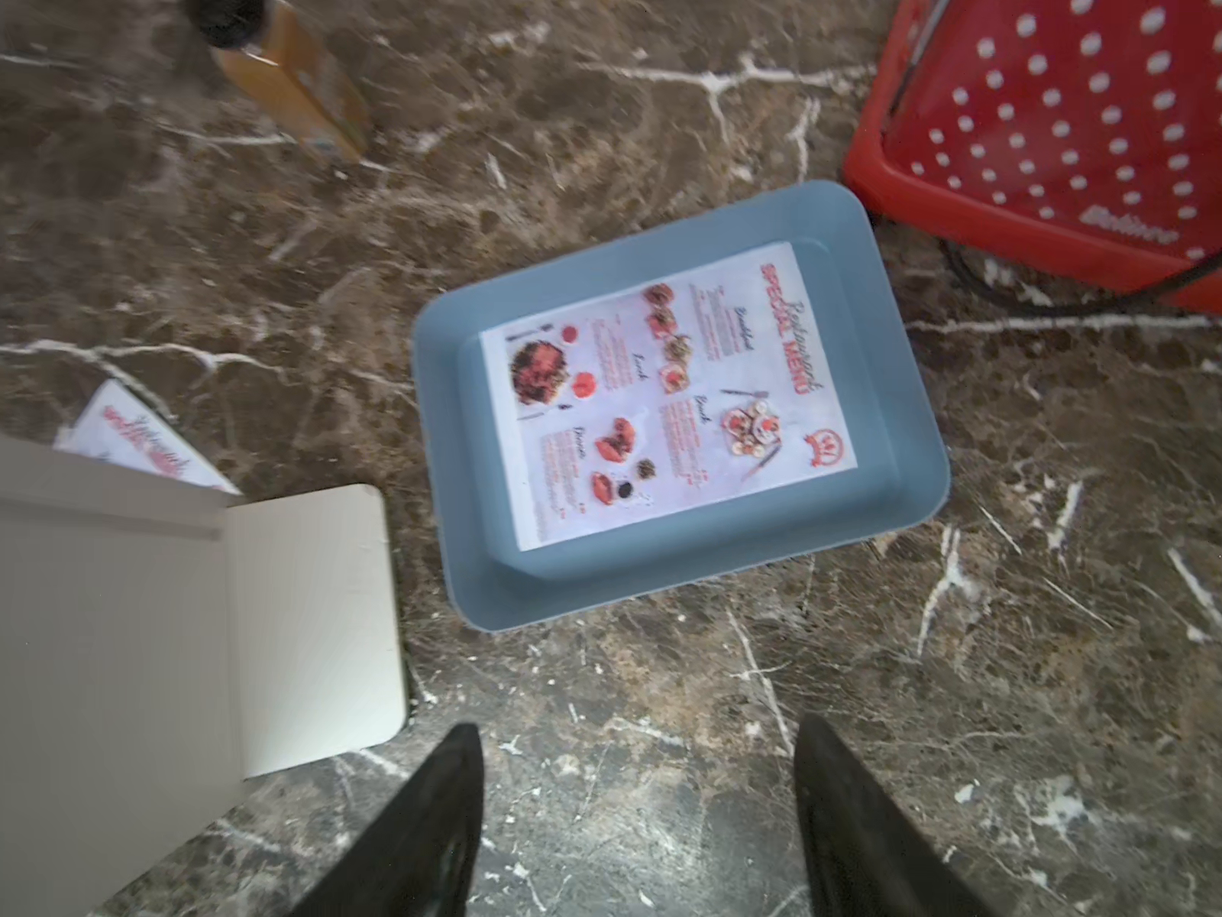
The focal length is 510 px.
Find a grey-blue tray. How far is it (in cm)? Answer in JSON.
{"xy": [461, 476], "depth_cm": 31.1}
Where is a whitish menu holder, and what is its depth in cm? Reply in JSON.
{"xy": [66, 620], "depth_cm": 20.2}
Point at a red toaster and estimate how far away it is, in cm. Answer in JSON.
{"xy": [1137, 134], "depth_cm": 21.5}
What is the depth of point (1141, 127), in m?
0.212
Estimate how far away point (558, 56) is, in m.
0.369
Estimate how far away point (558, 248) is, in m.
0.349
